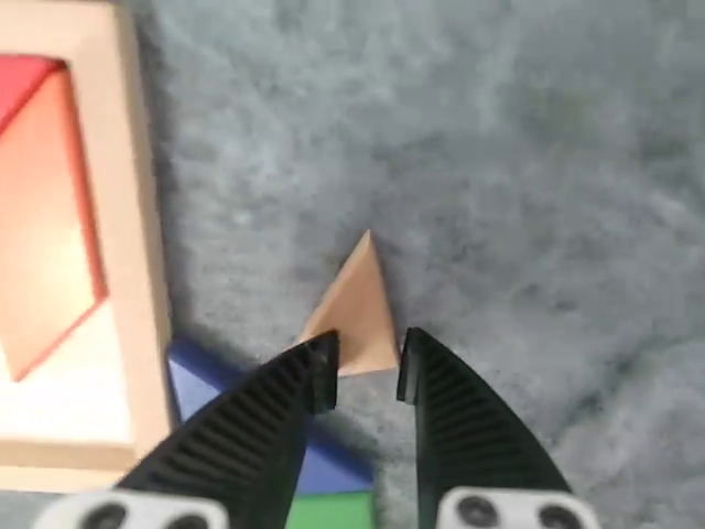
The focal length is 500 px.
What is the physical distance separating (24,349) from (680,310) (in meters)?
0.16

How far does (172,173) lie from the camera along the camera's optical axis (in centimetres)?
10.8

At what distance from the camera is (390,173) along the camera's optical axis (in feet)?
0.34

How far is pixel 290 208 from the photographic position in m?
0.11

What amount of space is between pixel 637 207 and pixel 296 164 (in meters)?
0.07

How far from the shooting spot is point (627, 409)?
0.13 meters

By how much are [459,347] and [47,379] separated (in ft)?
0.36

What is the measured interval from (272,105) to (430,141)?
0.03 metres

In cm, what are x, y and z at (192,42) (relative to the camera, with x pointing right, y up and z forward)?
(-3.0, 4.1, 9.6)

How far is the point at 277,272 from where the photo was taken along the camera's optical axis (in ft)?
0.38

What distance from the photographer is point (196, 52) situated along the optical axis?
0.319ft

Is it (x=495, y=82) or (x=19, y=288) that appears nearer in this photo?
(x=495, y=82)

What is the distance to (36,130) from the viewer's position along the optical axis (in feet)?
0.33

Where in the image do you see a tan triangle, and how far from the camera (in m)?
(355,303), 0.117 m

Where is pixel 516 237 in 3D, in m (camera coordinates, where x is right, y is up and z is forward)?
(0.037, 0.005, 0.110)

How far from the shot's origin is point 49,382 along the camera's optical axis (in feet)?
0.44

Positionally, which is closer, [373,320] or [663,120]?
[663,120]
